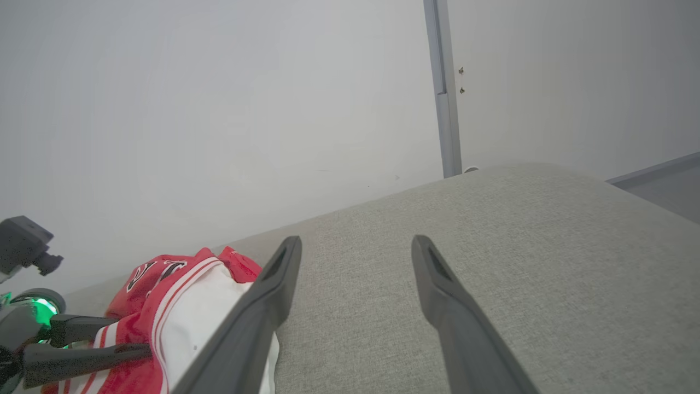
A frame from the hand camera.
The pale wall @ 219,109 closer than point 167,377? nope
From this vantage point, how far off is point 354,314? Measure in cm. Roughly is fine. about 23 centimeters
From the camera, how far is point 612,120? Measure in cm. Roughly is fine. about 62 centimeters
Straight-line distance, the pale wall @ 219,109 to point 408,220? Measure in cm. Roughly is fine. about 38 centimeters
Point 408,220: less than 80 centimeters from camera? yep
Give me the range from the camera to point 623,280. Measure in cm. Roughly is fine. about 20 centimeters
